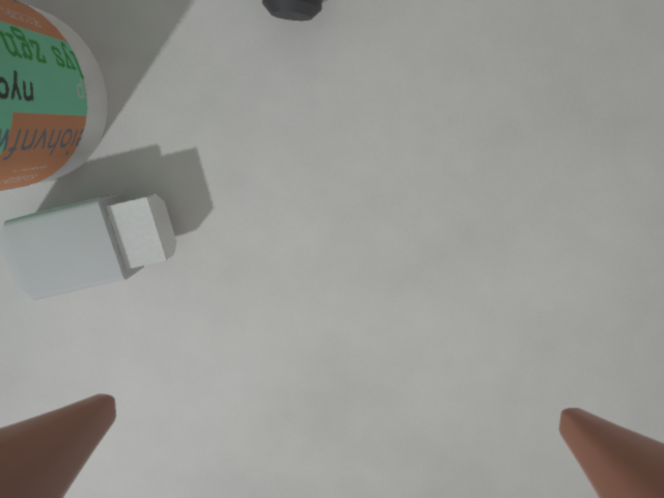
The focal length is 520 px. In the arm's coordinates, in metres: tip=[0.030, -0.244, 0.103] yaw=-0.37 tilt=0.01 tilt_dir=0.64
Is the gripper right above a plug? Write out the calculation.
Plug: at (86, 244)
Spot straight below the gripper: (338, 263)
Gap right in the picture ~ -0.084 m
Gap up in the picture ~ 0.010 m
Picture right, in the arm's axes = (cos(yaw), sin(yaw)) = (cos(-0.37), sin(-0.37)) = (0.932, -0.362)
Picture up, in the arm's axes = (-sin(yaw), cos(yaw)) = (0.362, 0.932)
Move = gap right * picture right + gap up * picture up = -0.084 * (0.932, -0.362) + 0.010 * (0.362, 0.932) = (-0.075, 0.040) m
Goal = tip + move = (0.030, -0.244) + (-0.075, 0.040) = (-0.045, -0.204) m
Length of the move = sqrt((-0.075)**2 + 0.040**2) = 0.085 m
Lined up (within 0.02 m)? 0.085 >= 0.02, so no
